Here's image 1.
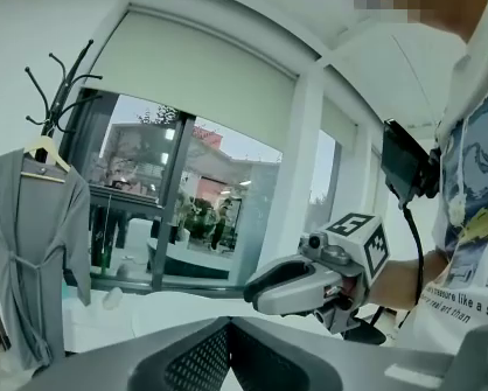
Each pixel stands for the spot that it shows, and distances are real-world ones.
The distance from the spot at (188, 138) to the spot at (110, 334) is 125.5 centimetres.
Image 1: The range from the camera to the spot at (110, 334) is 54.8 centimetres.
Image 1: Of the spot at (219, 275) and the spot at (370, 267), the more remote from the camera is the spot at (219, 275).
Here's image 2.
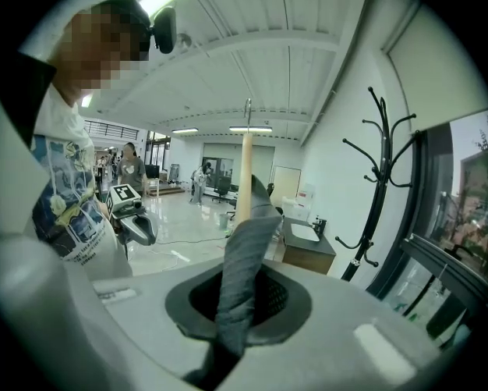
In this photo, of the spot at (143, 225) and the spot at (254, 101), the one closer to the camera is the spot at (143, 225).
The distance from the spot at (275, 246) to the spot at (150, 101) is 451.9 centimetres.
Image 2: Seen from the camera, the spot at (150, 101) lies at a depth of 204.2 centimetres.
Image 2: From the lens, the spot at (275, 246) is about 216.0 centimetres away.
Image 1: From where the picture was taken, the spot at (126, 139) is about 104.9 centimetres away.
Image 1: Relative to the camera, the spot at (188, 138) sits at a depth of 117.1 centimetres.
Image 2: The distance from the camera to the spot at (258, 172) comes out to 457.2 centimetres.
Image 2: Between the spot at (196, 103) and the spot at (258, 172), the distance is 314.6 centimetres.
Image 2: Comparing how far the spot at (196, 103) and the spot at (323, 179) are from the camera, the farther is the spot at (196, 103).
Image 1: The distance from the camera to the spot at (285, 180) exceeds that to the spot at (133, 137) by 29.6 centimetres.
